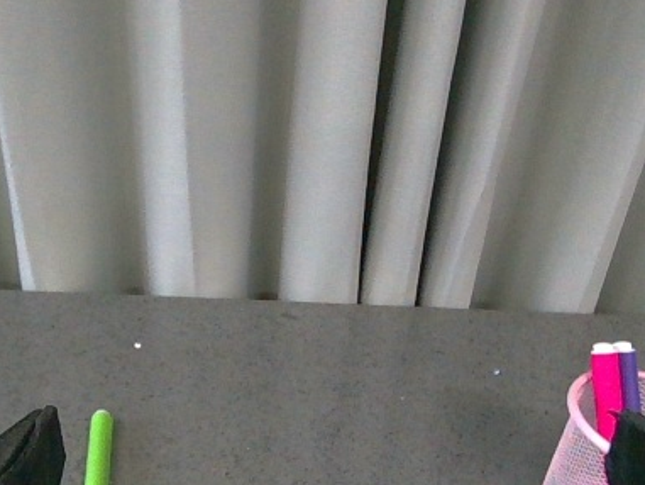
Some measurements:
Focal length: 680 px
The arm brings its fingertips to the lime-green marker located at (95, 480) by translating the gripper 12.0 cm left, 25.5 cm down and 24.3 cm forward.
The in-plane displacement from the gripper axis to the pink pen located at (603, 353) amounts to 19.0 cm right and 15.9 cm down.
